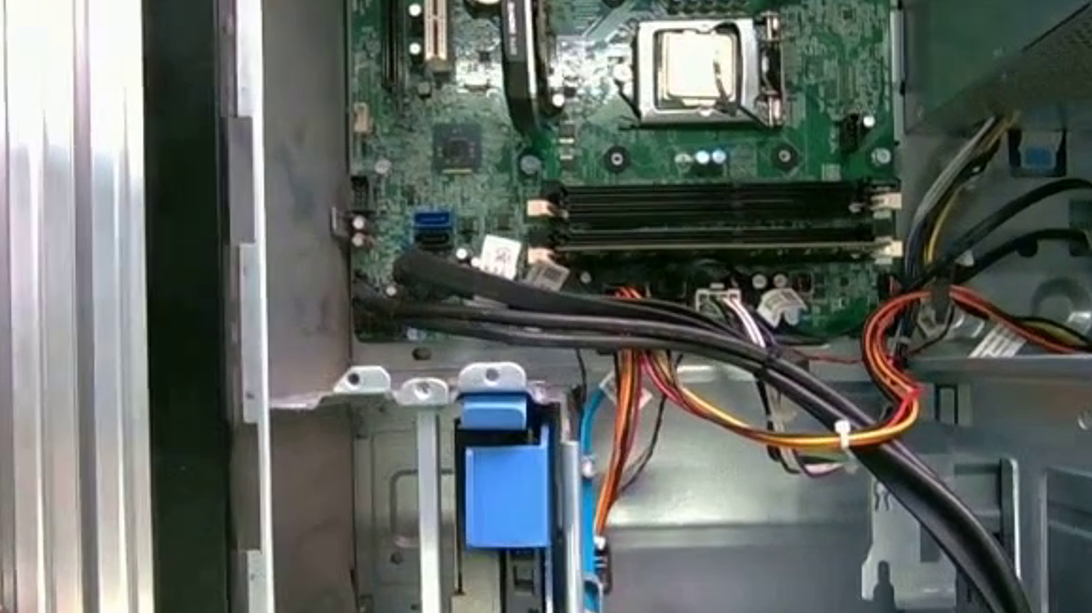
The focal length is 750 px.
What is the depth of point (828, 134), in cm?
33.3
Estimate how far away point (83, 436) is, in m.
0.354
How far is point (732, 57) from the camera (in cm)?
32.7
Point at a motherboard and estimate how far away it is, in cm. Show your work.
Location: (606, 99)
Opposite edges: (349, 120), (893, 120)
Apparent size = 893 - 349 = 544 px
Physical size: about 24.4 cm
Depth = focal length * physical size / apparent size = 750 * 24.4 / 544 = 33.6 cm
